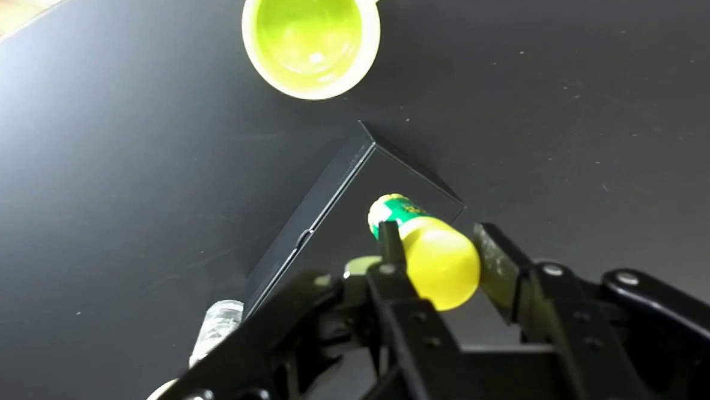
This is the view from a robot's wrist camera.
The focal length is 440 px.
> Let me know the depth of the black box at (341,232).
36 centimeters
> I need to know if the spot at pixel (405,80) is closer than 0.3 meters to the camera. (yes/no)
no
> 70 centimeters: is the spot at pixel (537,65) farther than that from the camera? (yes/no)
no
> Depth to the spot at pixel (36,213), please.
40 centimeters
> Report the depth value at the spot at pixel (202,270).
44 centimeters
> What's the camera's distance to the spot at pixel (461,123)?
42 centimeters
